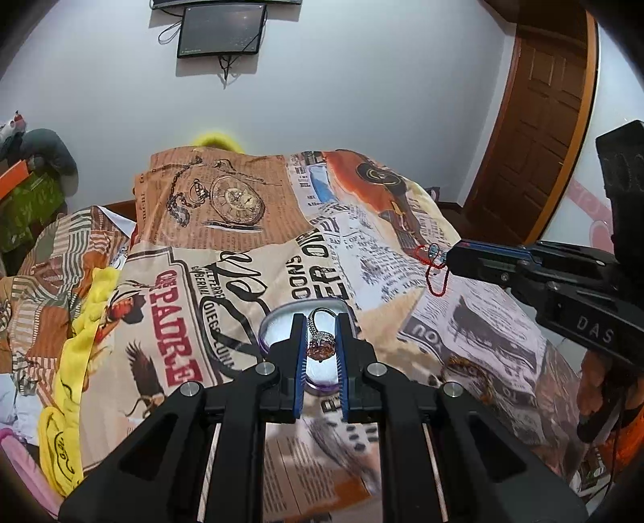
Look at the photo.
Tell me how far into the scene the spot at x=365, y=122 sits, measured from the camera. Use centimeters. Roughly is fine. Depth: 134 cm.
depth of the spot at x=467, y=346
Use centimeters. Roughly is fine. Estimated at 25 cm.
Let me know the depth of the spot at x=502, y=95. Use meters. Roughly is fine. The camera is 1.30 m from the spot at x=502, y=95.
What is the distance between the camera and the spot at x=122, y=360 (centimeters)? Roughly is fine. About 18 cm from the camera.
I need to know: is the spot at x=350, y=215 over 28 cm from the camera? Yes
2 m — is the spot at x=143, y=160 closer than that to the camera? Yes
